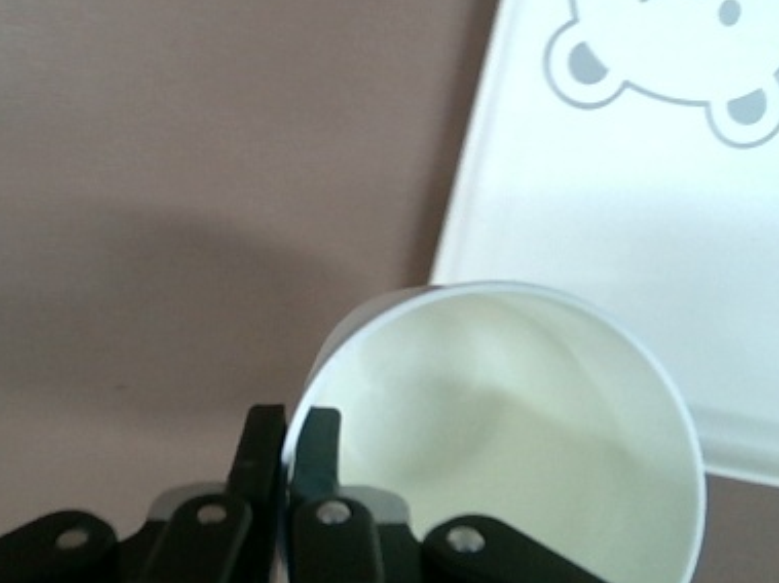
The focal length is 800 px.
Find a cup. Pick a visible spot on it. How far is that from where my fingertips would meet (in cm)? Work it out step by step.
Where the fingertips would meet: pixel (291, 482), depth: about 16.4 cm
Cup: pixel (496, 399), depth: about 21.5 cm
Forward = object depth - fingertip depth = 21.5 - 16.4 = 5.1 cm
Right of the fingertips: about 5.2 cm
Down from the fingertips: about -0.3 cm
Straight-line distance = sqrt(forward^2 + right^2 + down^2) = sqrt(5.1^2 + 5.2^2 + (-0.3)^2) = 7.3 cm
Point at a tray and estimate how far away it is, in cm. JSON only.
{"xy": [730, 132], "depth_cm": 28.6}
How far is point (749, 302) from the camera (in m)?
0.29
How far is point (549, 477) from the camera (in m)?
0.20
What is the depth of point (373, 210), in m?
0.28
